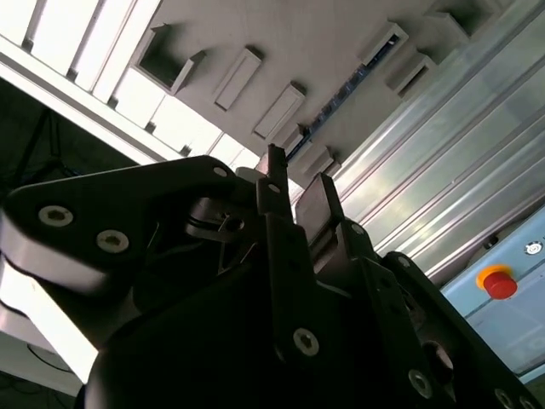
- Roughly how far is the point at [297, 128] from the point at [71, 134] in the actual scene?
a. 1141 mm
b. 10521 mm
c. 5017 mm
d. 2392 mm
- a
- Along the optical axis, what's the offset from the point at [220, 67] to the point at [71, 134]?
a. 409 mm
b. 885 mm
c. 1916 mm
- b
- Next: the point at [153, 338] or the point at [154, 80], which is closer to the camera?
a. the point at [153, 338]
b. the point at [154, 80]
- a
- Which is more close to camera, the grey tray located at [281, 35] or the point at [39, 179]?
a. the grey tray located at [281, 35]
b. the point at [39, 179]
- a
